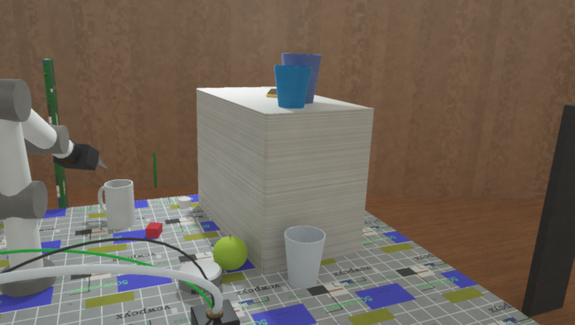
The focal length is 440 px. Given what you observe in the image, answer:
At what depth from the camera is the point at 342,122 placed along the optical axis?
0.92m

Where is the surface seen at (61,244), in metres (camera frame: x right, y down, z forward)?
(-0.526, 0.192, 1.013)

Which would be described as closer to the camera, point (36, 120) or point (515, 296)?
point (36, 120)

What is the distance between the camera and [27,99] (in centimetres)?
75.5

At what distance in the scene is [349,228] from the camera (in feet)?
3.29

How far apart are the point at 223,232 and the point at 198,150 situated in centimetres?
25.9

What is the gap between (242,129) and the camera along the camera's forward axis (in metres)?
0.93

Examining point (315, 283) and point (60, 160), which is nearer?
point (315, 283)

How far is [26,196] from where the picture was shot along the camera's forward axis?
0.77m

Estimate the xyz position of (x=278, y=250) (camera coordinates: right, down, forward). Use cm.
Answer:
(-1.9, 18.7, 91.9)

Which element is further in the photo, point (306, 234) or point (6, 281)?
point (306, 234)

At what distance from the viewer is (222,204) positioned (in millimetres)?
1093

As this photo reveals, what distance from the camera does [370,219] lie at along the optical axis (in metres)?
1.23

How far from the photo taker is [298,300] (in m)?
0.83

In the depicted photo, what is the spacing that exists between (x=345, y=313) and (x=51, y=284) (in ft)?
1.85

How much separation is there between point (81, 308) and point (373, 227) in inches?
28.43

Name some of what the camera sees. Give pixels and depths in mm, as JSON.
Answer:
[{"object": "block", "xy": [154, 229], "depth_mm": 1061}, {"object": "cup", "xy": [291, 85], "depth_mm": 882}, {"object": "mug", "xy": [118, 203], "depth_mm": 1087}]

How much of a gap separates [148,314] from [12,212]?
0.30 metres
